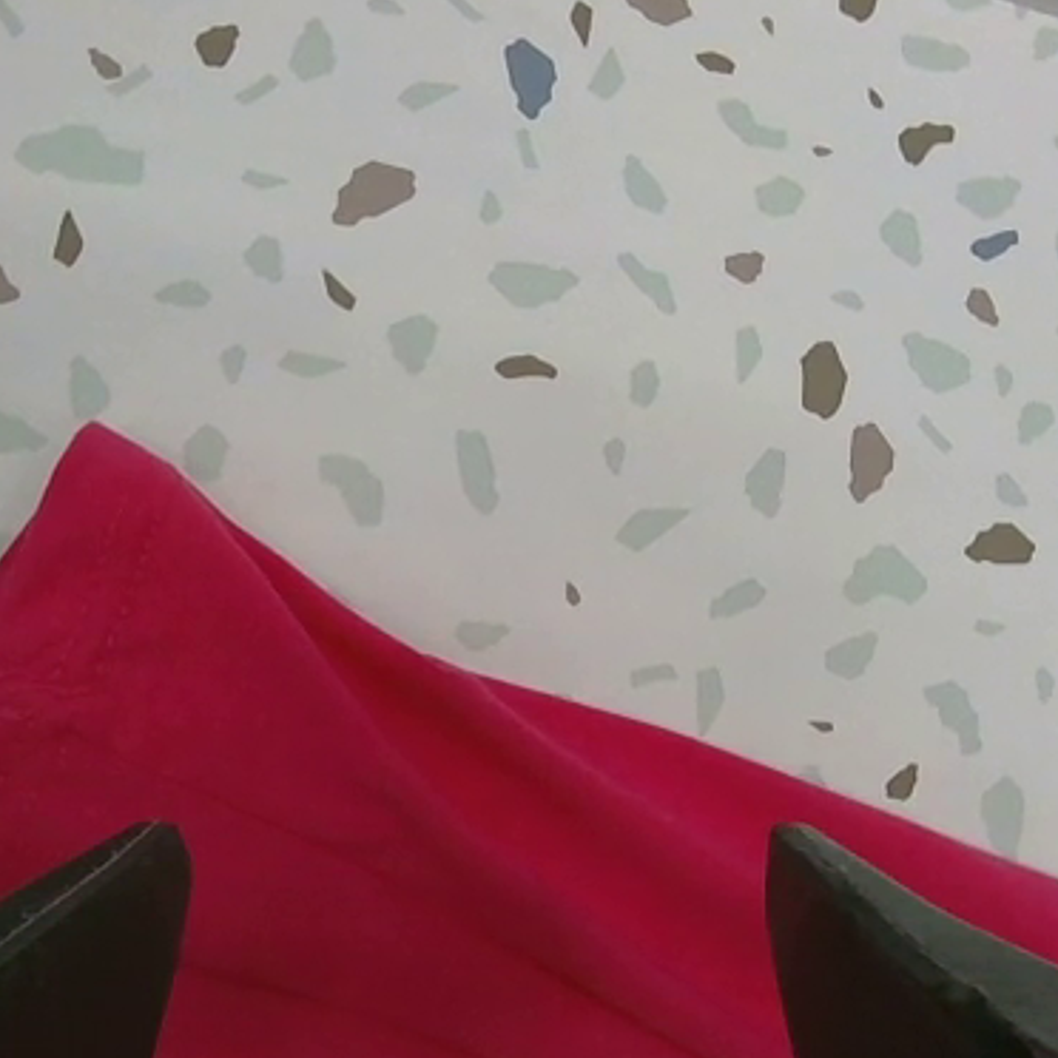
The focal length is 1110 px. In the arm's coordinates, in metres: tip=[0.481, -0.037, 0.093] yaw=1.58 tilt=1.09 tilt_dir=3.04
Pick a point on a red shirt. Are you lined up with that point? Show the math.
Red shirt: pixel (459, 971)
Spot straight below the gripper: (408, 876)
Error right in the image ≈ 0.011 m
Error up in the image ≈ -0.018 m
Image right, in the arm's axes = (cos(yaw), sin(yaw)) = (cos(1.58), sin(1.58)) = (-0.009, 1.000)
Image up, in the arm's axes = (-sin(yaw), cos(yaw)) = (-1.000, -0.009)
Move = error right · image right + error up · image up = 0.011 · (-0.009, 1.000) + (-0.018) · (-1.000, -0.009) = (0.018, 0.011) m
Target = tip + move = (0.481, -0.037) + (0.018, 0.011) = (0.499, -0.026) m
Length of the move = √(0.018² + 0.011²) = 0.021 m
Lined up (within 0.02 m)? 0.021 ≥ 0.02, so no
